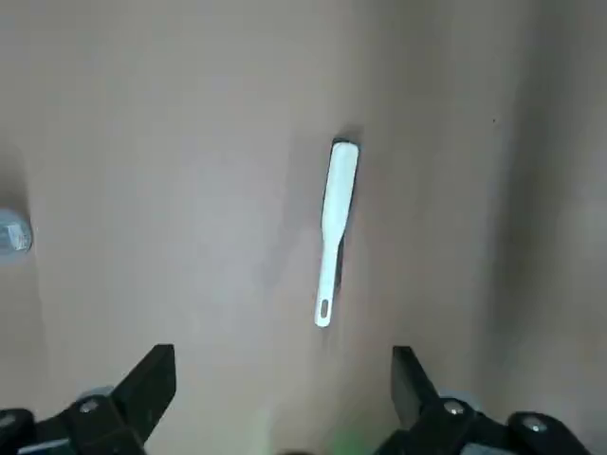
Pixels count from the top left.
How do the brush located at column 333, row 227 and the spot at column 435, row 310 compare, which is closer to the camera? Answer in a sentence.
The brush located at column 333, row 227 is closer to the camera.
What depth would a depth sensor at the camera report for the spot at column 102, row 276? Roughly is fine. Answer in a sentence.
The camera is 62 centimetres from the spot at column 102, row 276.
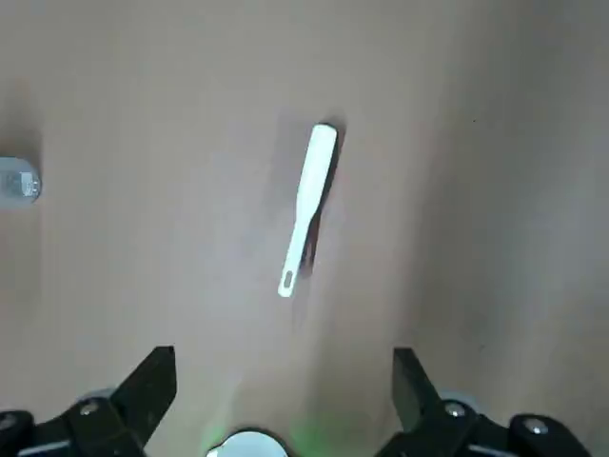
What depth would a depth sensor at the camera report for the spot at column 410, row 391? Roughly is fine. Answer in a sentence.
The camera is 11 centimetres from the spot at column 410, row 391.
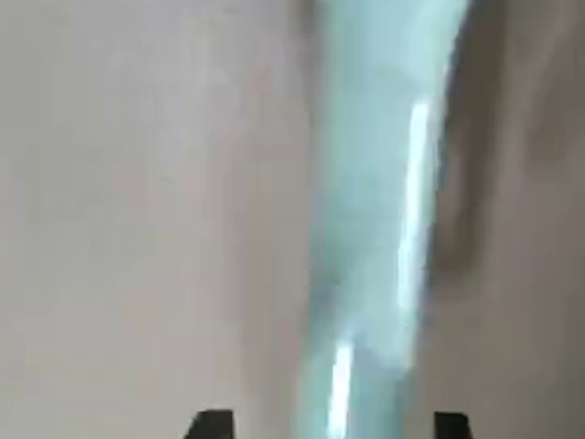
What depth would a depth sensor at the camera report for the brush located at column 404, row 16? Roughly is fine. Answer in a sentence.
The camera is 13 centimetres from the brush located at column 404, row 16.
